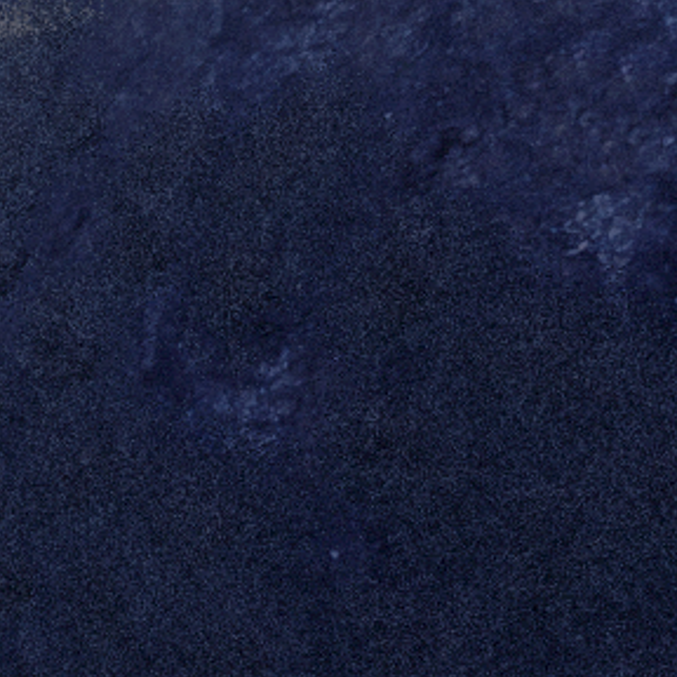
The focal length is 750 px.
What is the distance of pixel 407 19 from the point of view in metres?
6.48

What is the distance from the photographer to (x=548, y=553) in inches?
163

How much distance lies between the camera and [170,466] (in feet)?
16.2

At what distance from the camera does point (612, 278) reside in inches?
192

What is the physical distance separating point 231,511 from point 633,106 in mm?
3562

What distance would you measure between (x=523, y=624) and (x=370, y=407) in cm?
149

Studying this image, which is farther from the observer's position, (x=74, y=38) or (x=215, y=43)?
(x=74, y=38)

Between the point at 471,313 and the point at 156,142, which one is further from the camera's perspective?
the point at 156,142

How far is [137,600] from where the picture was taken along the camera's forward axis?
14.8 feet

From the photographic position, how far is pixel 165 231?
19.3 feet

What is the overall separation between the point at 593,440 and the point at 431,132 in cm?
276

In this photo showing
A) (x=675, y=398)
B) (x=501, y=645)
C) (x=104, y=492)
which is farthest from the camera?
(x=104, y=492)

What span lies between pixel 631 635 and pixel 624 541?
1.54 feet

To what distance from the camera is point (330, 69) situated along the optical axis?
5.98 metres

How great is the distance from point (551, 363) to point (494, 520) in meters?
0.89

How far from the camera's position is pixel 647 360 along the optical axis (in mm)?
4105

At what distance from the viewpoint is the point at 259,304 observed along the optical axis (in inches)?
223

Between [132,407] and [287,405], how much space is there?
4.44ft

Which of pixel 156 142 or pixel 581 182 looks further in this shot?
pixel 156 142

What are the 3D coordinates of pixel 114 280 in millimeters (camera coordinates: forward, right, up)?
(6168, -1886, 463)

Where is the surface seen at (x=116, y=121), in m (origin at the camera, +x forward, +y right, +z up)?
(7.38, -2.18, 2.05)

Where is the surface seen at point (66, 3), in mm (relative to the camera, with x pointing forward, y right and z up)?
(8065, -2868, 3411)

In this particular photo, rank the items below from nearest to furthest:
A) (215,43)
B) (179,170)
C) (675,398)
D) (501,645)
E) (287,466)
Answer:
(501,645) < (675,398) < (287,466) < (179,170) < (215,43)
